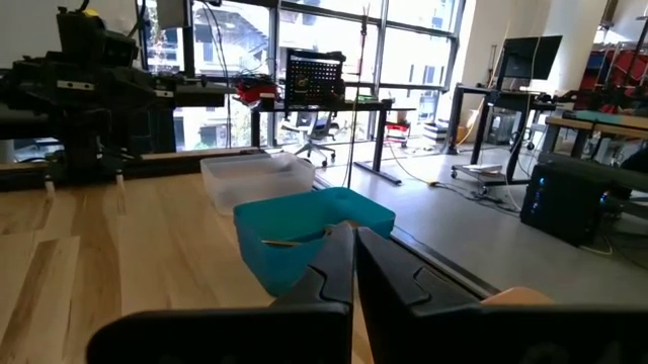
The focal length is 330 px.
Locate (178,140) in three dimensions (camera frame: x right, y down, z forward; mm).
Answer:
(-1544, -443, 3357)

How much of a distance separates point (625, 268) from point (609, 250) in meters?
0.245

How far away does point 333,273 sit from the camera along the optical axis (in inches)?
2.76

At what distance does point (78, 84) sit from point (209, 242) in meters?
0.289

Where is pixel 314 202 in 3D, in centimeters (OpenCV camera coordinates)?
(-2.2, 3.0, 49.4)

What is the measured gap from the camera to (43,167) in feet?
2.081

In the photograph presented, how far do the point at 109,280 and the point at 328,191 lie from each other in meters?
0.300

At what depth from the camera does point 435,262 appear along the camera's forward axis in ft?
6.734

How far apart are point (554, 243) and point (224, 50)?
347.5 cm

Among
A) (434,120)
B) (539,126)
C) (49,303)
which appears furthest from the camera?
(434,120)

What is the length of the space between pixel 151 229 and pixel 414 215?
2.430 meters

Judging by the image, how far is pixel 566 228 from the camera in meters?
2.406

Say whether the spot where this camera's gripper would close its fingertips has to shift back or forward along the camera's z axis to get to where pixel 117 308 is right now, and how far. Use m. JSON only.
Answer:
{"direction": "forward", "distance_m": 0.219}

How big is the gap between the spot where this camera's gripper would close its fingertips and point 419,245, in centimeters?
226.1

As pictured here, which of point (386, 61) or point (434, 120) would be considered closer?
point (386, 61)

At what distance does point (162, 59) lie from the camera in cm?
307.6

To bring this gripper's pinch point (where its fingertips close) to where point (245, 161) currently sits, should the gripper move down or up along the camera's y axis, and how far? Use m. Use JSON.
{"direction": "up", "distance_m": 0.063}

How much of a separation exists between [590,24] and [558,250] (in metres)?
3.041

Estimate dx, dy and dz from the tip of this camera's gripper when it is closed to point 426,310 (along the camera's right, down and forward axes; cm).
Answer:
(0.6, 0.3, -5.4)

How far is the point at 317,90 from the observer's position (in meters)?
2.598

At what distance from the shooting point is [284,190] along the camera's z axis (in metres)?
0.588

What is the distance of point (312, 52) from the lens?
2450 mm

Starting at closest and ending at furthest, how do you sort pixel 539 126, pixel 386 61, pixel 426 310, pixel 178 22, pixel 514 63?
pixel 426 310
pixel 178 22
pixel 514 63
pixel 539 126
pixel 386 61

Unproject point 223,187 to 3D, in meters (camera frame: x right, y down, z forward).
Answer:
(-0.169, 0.007, 0.524)

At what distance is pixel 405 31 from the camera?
4.481 metres

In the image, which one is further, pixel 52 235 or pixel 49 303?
pixel 52 235
